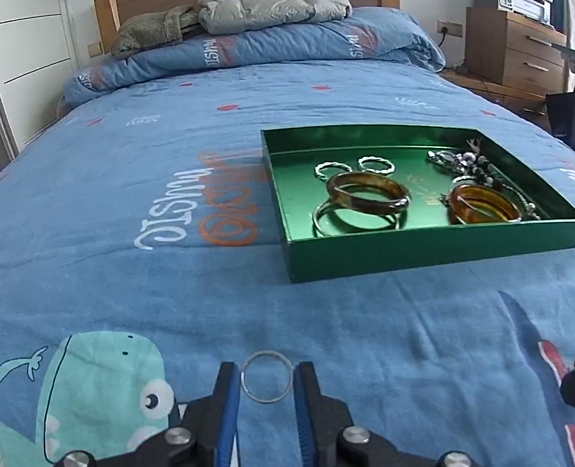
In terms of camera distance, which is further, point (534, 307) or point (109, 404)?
point (534, 307)

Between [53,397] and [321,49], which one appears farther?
[321,49]

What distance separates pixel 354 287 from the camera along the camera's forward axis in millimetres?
222

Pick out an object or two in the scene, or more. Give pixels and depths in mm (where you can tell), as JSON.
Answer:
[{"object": "green tray", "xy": [432, 256], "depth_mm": 229}, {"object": "thin plain silver ring", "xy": [267, 377]}]

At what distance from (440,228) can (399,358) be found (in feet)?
0.305

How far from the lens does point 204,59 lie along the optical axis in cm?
113.0

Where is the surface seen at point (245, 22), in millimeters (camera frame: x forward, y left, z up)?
(1087, 142, 805)

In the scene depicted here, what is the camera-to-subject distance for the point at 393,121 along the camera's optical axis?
20.90 inches

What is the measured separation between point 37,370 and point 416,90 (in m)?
0.913

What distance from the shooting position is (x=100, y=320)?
8.30 inches

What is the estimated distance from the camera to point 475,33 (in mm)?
1466

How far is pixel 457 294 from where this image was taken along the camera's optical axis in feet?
0.686

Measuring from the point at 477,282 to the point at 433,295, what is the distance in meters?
0.041

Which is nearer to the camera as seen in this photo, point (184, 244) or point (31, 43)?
point (184, 244)

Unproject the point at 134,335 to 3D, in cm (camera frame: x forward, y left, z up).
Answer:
(20.0, 10.2, -6.6)

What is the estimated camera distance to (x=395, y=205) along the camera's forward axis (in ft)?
0.880

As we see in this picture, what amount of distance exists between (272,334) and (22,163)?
78.3 cm

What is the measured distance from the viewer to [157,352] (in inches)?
7.48
